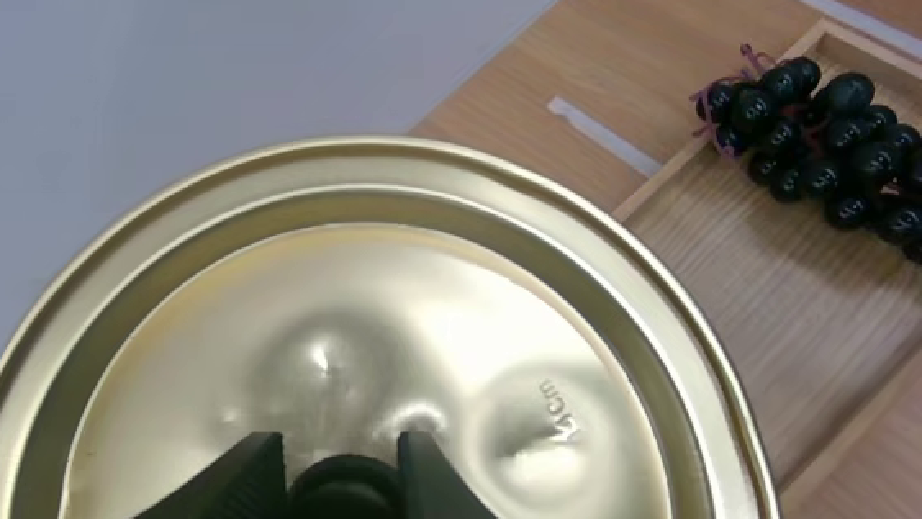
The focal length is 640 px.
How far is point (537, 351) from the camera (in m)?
0.144
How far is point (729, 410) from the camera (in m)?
0.130
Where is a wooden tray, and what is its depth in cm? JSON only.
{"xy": [811, 303], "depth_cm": 33.0}
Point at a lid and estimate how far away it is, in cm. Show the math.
Location: (341, 295)
Edge pixels: (10, 346), (757, 437)
Span in pixels = √((757 − 10)² + (437 − 346)²) = 753 px
Actual span ≈ 15.8 cm
Depth = focal length × actual span / span in pixels = 640 × 15.8 / 753 = 13.4 cm
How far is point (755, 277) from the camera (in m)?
0.340
